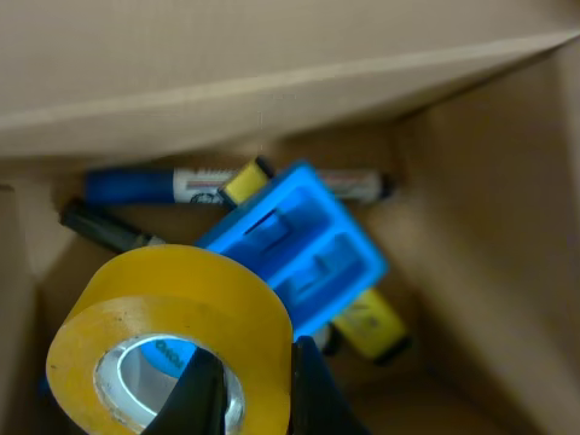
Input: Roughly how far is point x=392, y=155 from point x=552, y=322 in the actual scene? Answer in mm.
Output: ~99 mm
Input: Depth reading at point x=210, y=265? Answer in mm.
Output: ~83 mm
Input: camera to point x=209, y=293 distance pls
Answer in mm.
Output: ~76 mm
